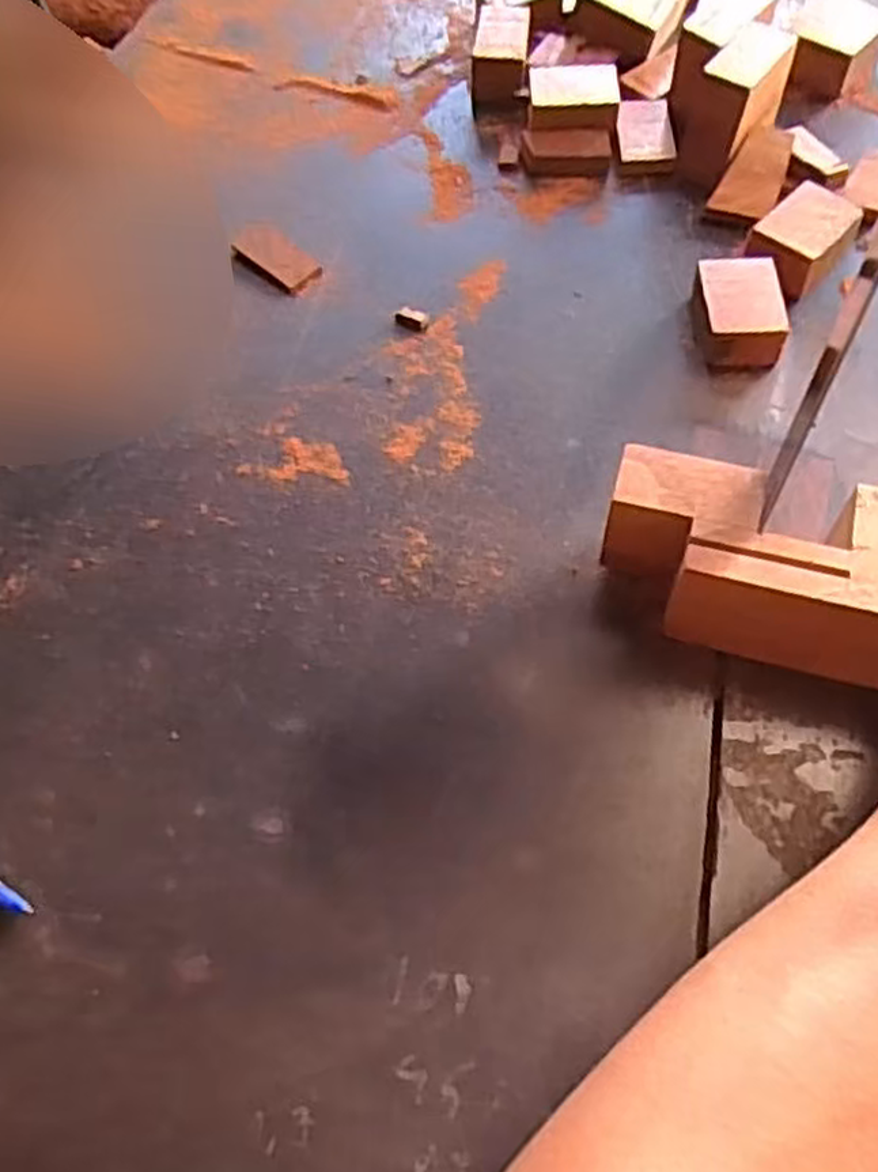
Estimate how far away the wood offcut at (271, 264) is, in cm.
49.4
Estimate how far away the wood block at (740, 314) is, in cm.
44.2
